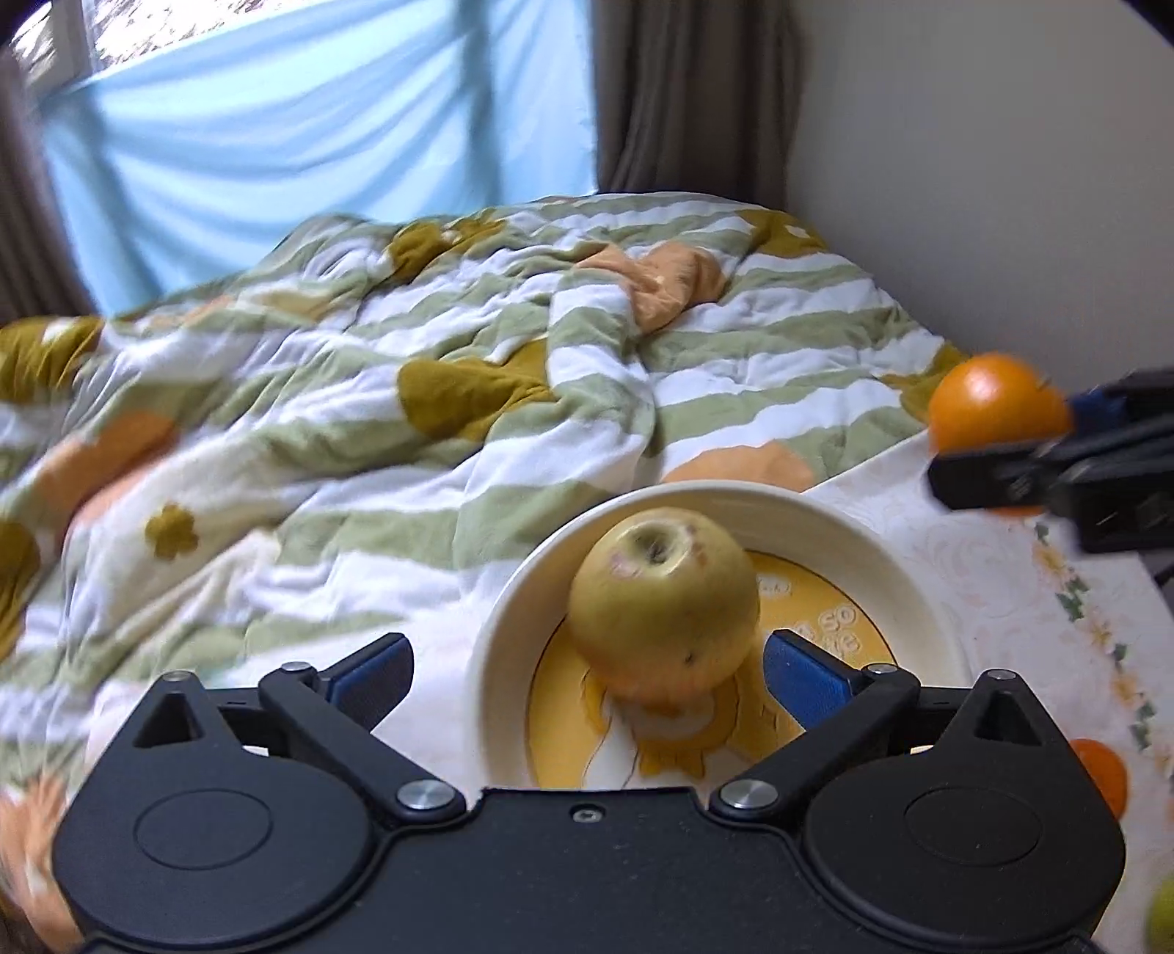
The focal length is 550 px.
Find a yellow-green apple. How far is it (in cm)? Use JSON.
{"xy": [665, 599], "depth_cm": 17.4}
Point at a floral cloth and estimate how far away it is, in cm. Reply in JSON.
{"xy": [991, 588], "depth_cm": 23.8}
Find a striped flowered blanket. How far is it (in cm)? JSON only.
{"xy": [367, 412], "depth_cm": 54.4}
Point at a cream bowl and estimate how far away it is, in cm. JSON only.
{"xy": [514, 602], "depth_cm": 20.5}
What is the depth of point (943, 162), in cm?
64.9
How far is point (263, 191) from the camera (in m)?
0.938
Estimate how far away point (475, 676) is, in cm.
18.4
